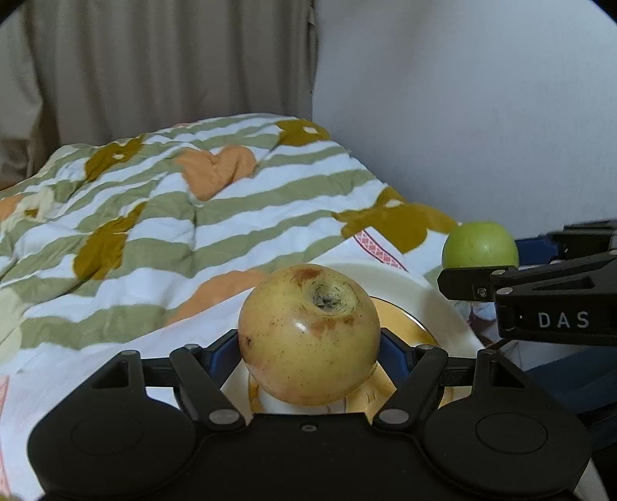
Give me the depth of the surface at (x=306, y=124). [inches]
37.3

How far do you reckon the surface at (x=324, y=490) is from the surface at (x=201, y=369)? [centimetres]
6.0

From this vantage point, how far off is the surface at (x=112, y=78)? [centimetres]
71.7

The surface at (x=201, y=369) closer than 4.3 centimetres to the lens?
No

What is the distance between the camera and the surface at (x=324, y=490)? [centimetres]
4.0

